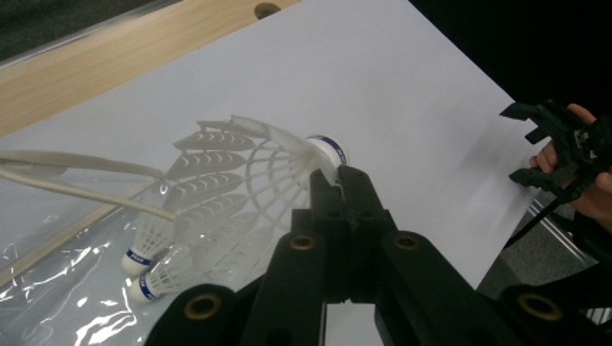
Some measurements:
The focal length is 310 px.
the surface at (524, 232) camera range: 622mm
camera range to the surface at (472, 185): 476mm
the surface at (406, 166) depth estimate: 457mm
